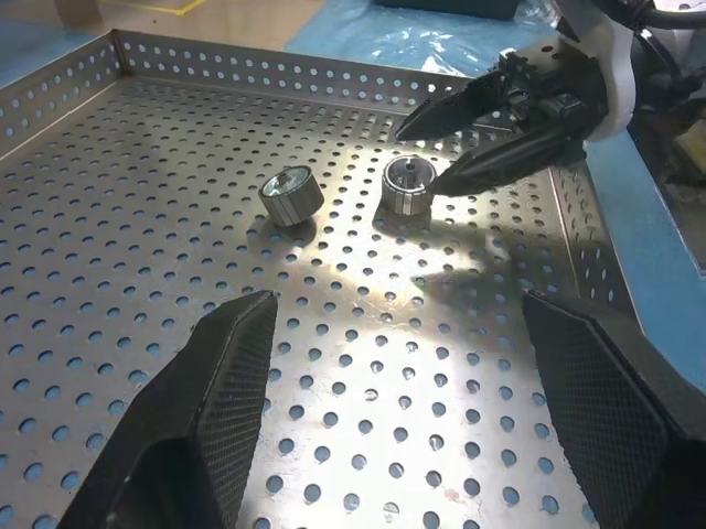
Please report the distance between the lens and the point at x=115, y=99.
377mm
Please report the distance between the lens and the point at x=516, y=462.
171mm
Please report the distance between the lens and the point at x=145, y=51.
394mm
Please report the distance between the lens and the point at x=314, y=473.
167mm
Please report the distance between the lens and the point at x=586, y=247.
250mm
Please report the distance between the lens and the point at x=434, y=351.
209mm
